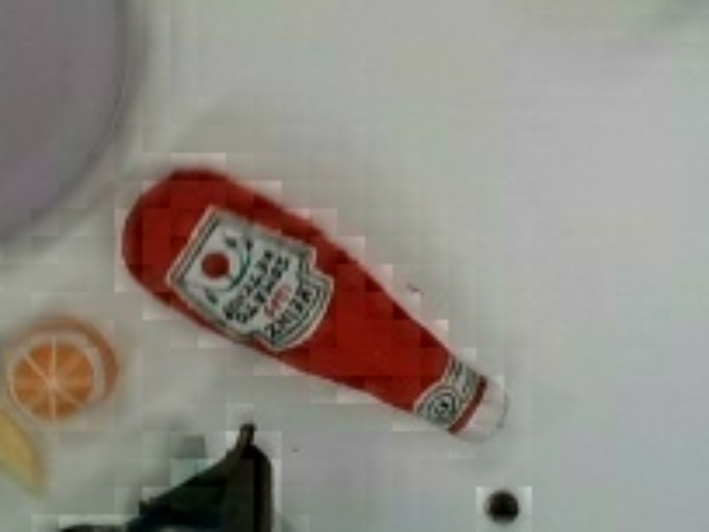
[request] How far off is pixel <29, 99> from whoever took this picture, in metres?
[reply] Looks like 0.505 metres.
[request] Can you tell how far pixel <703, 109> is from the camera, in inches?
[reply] That's 22.1 inches.
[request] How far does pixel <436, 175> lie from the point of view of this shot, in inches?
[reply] Estimated at 21.8 inches.
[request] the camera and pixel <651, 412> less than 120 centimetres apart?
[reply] yes
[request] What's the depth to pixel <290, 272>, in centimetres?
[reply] I'd say 48.9 centimetres.
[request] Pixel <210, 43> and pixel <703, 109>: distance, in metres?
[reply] Best guess: 0.255 metres.
